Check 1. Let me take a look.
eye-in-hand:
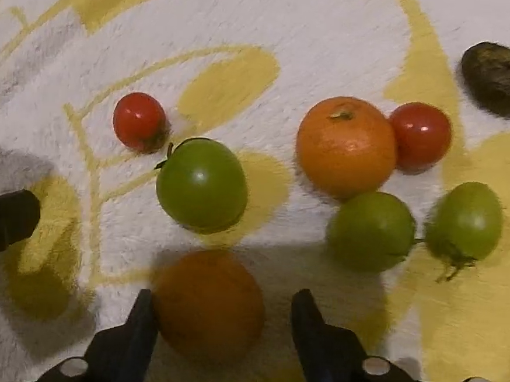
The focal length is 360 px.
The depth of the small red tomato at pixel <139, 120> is 153 mm.
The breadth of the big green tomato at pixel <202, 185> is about 34 mm.
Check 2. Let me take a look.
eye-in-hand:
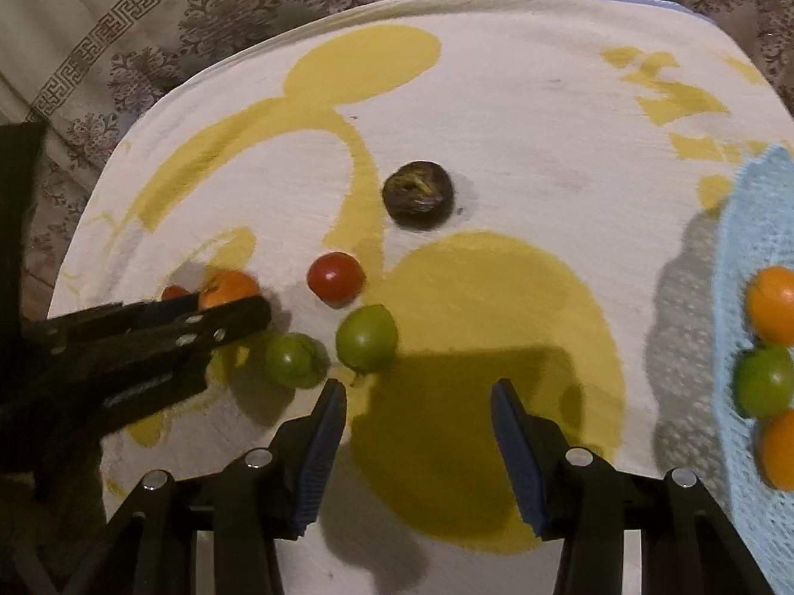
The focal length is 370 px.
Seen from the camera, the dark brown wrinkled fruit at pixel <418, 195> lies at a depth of 180 mm.
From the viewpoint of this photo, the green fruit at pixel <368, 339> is 161 mm away.
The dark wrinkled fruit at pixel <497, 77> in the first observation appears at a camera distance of 119 mm.
